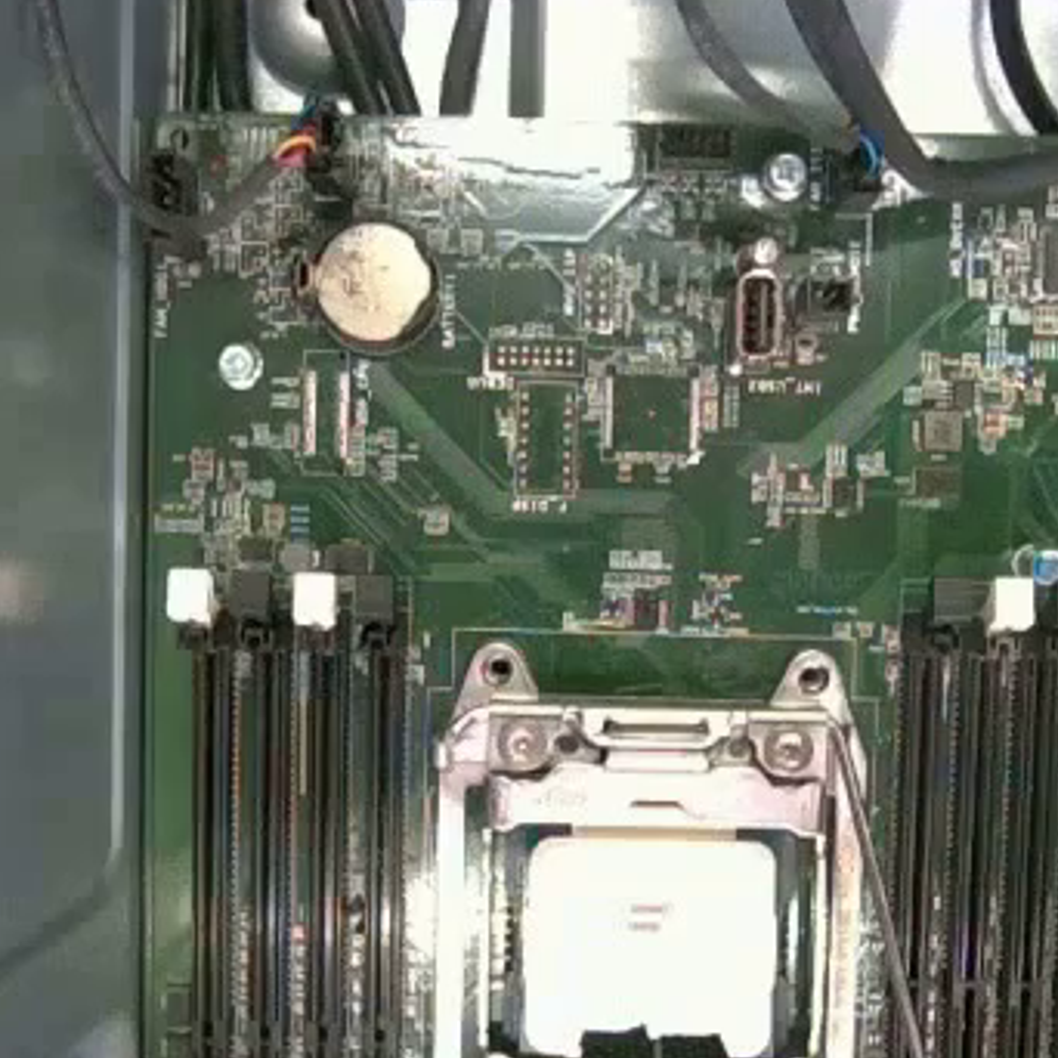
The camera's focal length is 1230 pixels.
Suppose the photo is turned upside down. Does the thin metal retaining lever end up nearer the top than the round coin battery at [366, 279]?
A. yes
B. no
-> A.
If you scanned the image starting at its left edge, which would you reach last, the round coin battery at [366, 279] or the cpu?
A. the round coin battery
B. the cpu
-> B.
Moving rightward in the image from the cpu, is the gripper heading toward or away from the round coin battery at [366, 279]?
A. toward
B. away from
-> B.
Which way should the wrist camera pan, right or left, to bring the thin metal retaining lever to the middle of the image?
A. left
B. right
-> B.
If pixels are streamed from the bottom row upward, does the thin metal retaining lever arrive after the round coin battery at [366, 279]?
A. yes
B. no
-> B.
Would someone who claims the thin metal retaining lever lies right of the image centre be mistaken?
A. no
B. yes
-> A.
